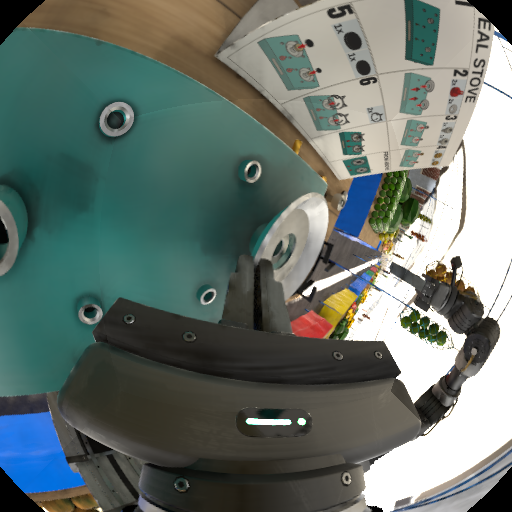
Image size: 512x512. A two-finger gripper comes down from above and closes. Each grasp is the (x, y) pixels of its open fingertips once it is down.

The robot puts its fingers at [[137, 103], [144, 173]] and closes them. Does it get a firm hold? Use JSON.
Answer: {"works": false, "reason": "slips"}

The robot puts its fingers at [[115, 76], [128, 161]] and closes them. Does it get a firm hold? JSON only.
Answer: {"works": true}

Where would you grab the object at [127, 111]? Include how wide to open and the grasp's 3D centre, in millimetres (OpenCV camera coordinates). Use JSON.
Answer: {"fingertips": [[92, 96], [138, 145]], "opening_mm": 40, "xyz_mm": [-71, -68, 67]}

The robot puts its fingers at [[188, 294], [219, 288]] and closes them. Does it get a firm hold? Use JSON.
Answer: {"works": true}

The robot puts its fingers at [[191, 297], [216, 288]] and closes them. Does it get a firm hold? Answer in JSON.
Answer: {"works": true}

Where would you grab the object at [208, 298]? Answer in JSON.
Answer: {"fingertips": [[190, 307], [218, 278]]}

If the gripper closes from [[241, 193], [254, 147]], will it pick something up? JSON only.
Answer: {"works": true}

